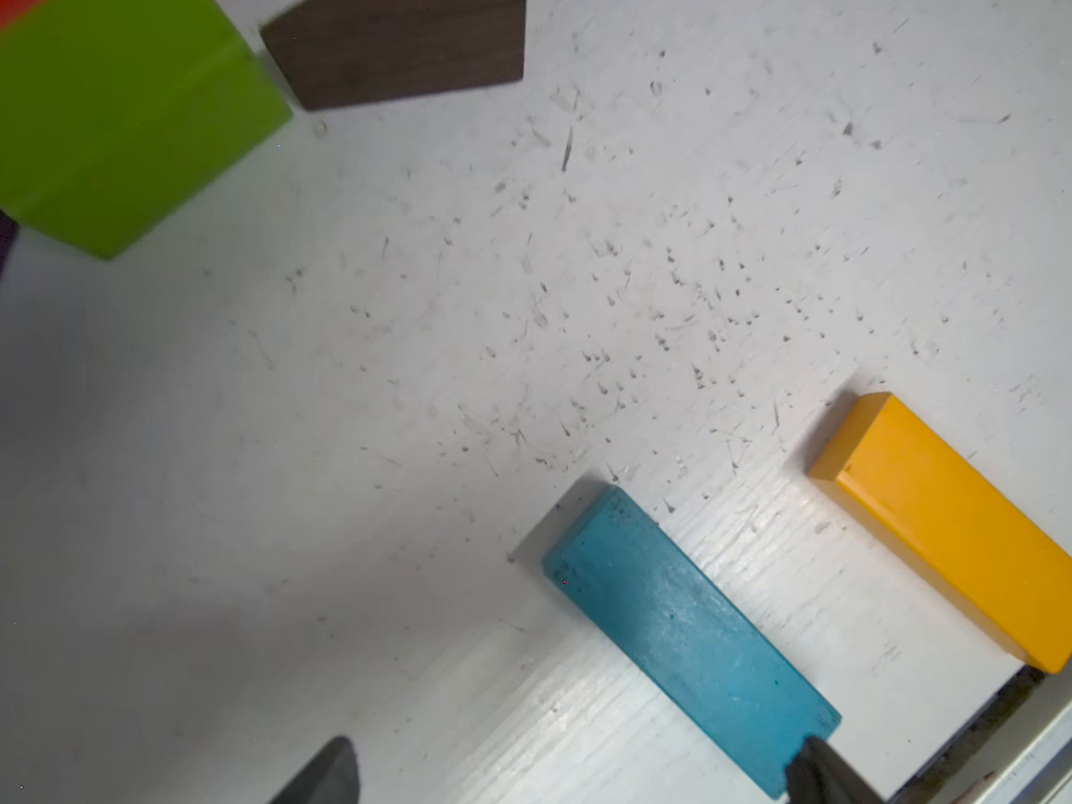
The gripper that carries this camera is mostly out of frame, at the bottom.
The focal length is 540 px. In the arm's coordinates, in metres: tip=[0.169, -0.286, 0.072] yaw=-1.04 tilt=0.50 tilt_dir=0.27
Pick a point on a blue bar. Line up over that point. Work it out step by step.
Blue bar: at (619, 568)
Going straight down, the gripper lands at: (541, 643)
Gap right in the image: about 0.019 m
Gap up in the image: about 0.022 m
Image right, in the arm's axes = (cos(yaw), sin(yaw)) = (cos(-1.04), sin(-1.04)) = (0.506, -0.862)
Image up, in the arm's axes = (-sin(yaw), cos(yaw)) = (0.862, 0.506)
Move = gap right * image right + gap up * image up = 0.019 * (0.506, -0.862) + 0.022 * (0.862, 0.506) = (0.029, -0.005) m
Target = tip + move = (0.169, -0.286) + (0.029, -0.005) = (0.198, -0.291) m
Distance to move = sqrt(0.029^2 + (-0.005)^2) = 0.029 m
Lined up already (within 0.02 m)? 0.029 >= 0.02, so no
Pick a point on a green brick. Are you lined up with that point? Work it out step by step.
Green brick: at (116, 96)
Going straight down, the gripper lands at: (541, 643)
Gap right in the image: about -0.093 m
Gap up in the image: about 0.122 m
Image right, in the arm's axes = (cos(yaw), sin(yaw)) = (cos(-1.04), sin(-1.04)) = (0.506, -0.862)
Image up, in the arm's axes = (-sin(yaw), cos(yaw)) = (0.862, 0.506)
Move = gap right * image right + gap up * image up = -0.093 * (0.506, -0.862) + 0.122 * (0.862, 0.506) = (0.058, 0.142) m
Target = tip + move = (0.169, -0.286) + (0.058, 0.142) = (0.227, -0.144) m
Distance to move = sqrt(0.058^2 + 0.142^2) = 0.153 m
Lined up (within 0.02 m)? 0.153 >= 0.02, so no
